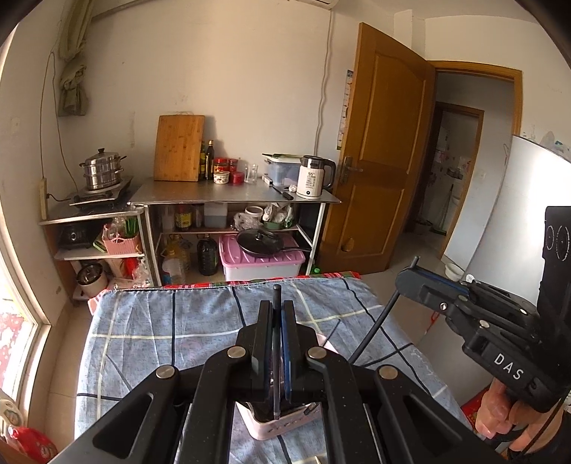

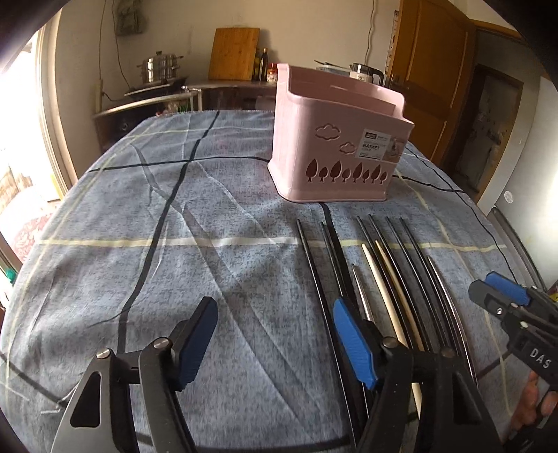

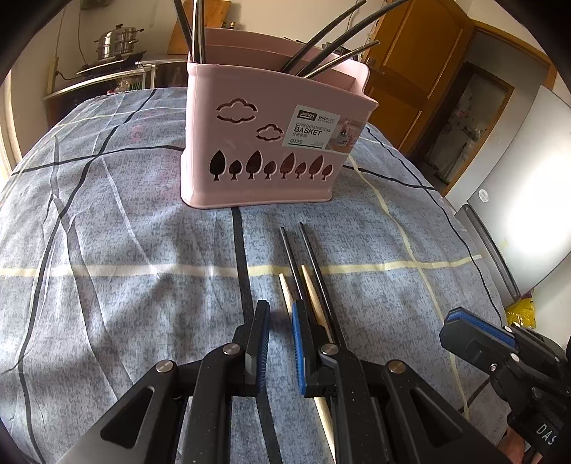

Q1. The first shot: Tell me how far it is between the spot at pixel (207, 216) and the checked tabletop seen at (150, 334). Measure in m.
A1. 1.15

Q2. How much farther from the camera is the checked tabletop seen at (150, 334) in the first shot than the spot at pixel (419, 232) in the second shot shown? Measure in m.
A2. 0.19

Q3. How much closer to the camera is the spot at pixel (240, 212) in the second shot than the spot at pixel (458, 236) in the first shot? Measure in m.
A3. 2.04

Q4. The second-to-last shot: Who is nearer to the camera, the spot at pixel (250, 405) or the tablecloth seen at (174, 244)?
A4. spot at pixel (250, 405)

